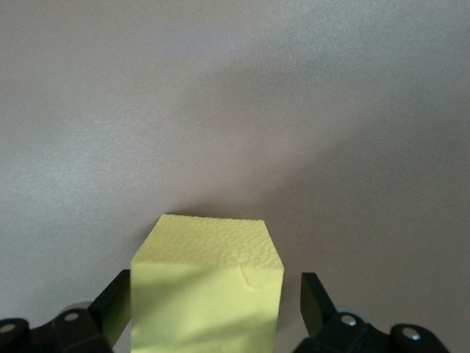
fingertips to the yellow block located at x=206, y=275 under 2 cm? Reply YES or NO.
NO
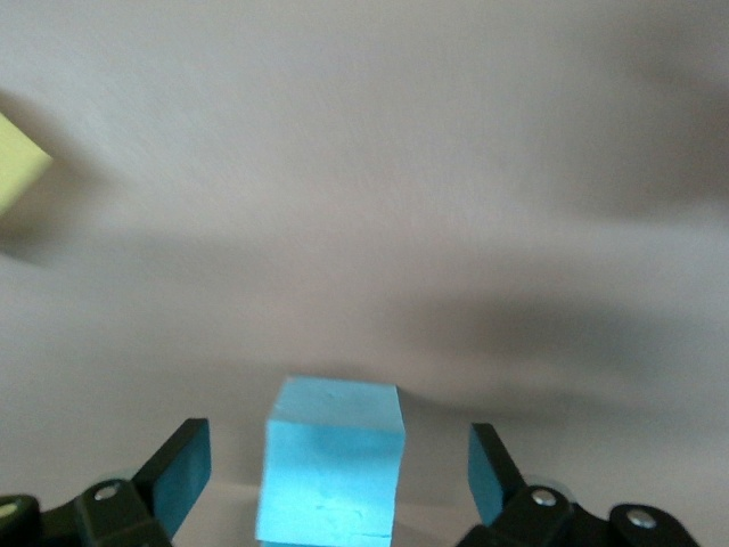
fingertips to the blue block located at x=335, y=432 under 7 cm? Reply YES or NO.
YES
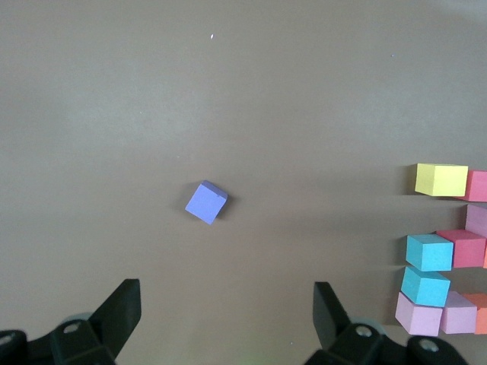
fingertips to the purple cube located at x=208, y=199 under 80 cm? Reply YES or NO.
YES
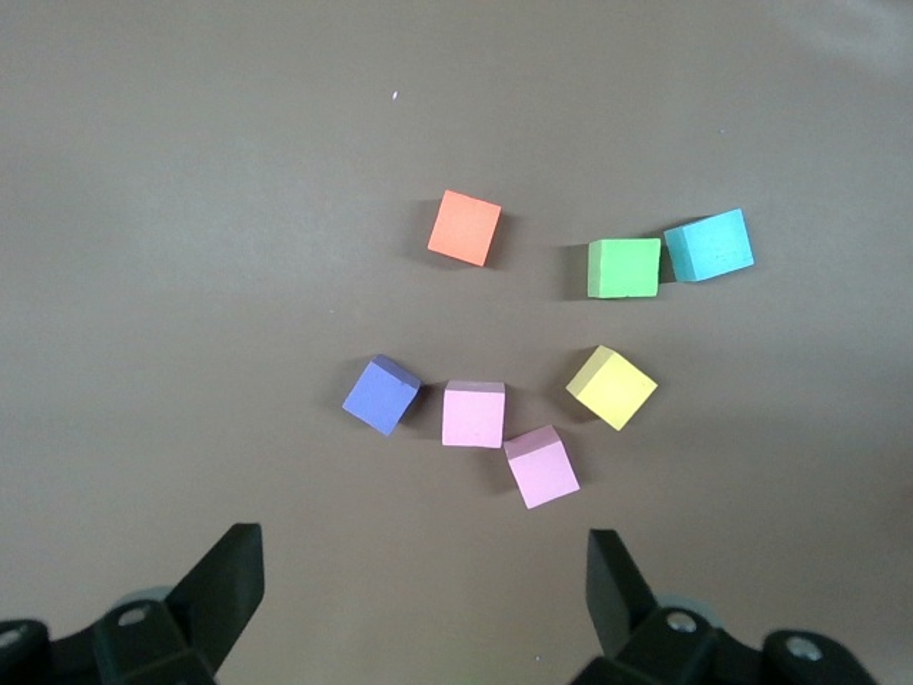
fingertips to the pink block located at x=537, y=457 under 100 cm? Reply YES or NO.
YES
